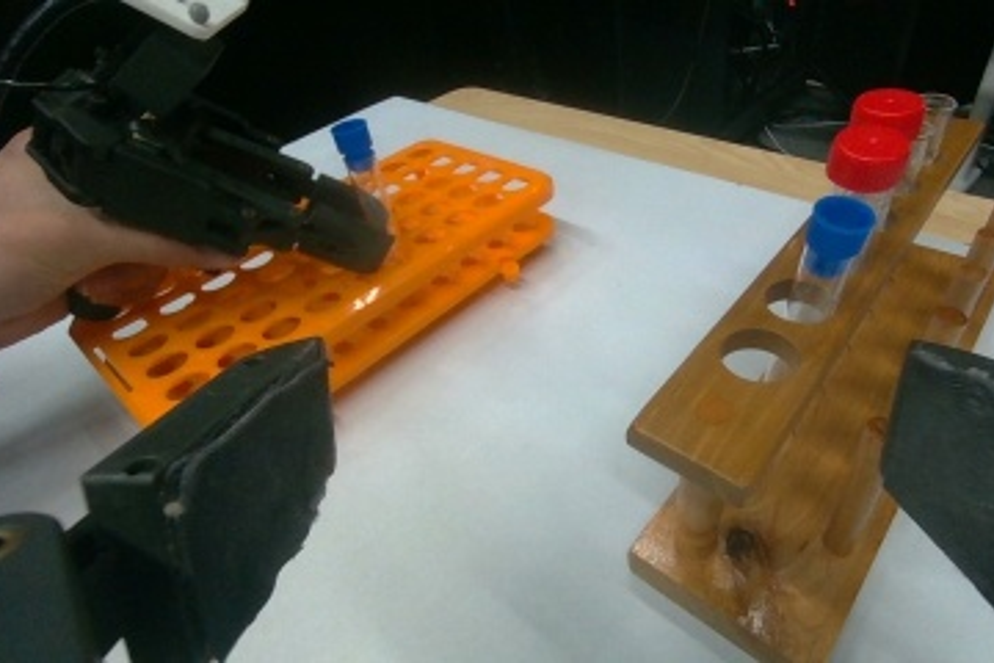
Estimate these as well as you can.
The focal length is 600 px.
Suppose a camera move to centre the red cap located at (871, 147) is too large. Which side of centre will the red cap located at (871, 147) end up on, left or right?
left
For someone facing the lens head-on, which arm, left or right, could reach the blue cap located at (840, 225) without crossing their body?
left
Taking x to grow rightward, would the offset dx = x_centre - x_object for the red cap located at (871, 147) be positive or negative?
negative
